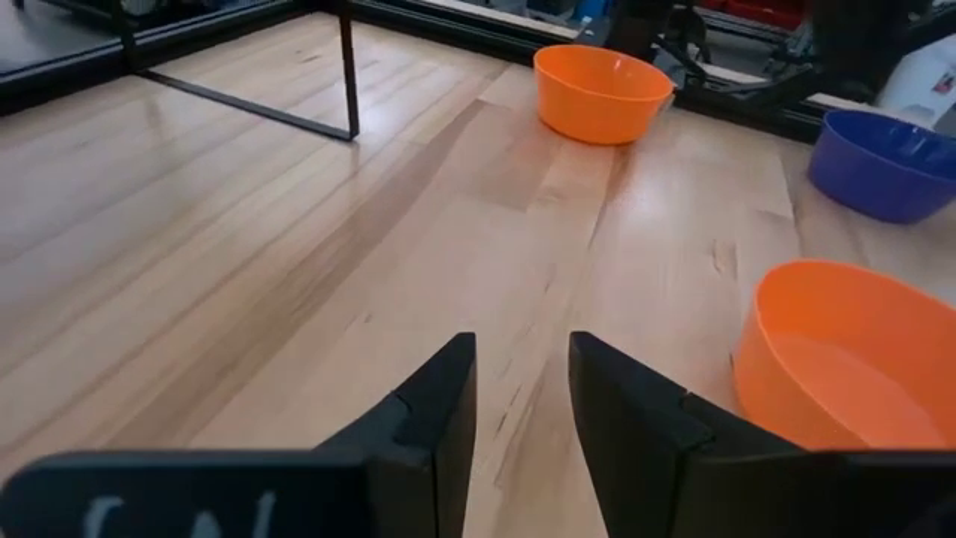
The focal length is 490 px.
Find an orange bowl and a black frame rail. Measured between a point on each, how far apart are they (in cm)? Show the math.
Orange bowl: pixel (599, 112), depth ~ 38.2 cm
Black frame rail: pixel (317, 127), depth ~ 36.3 cm
Gap across the image ~ 21.8 cm
Depth gap = 38.2 - 36.3 = 1.9 cm
Total distance = sqrt(gap across the image**2 + depth gap**2) = sqrt(21.8**2 + 1.9**2) = 21.9 cm
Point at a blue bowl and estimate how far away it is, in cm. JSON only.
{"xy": [885, 162], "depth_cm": 35.3}
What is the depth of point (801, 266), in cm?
23.8
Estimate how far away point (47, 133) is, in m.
0.314
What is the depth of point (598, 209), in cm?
33.6
